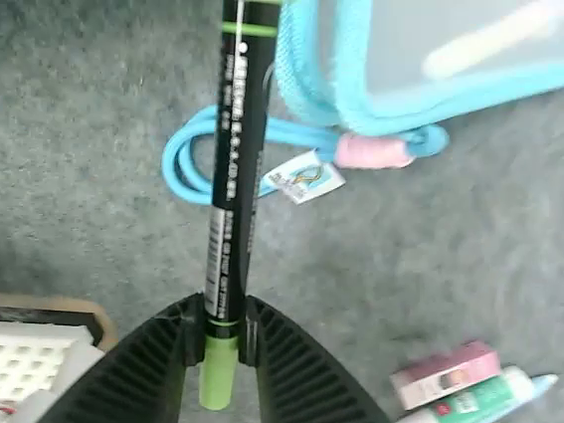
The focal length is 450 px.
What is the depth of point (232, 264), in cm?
11.9
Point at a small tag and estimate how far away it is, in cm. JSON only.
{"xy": [303, 180], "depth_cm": 23.0}
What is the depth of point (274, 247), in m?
0.238
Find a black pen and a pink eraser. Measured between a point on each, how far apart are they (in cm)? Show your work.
Black pen: pixel (231, 150), depth ≈ 10.4 cm
Pink eraser: pixel (445, 366), depth ≈ 26.3 cm
Offset in the image plane ≈ 15.0 cm
Depth offset = 26.3 − 10.4 = 15.9 cm
Distance = √(offset in the image plane² + depth offset²) = √(15.0² + 15.9²) = 21.9 cm
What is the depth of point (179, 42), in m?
0.204
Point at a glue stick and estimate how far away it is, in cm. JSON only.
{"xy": [465, 409], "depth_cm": 26.8}
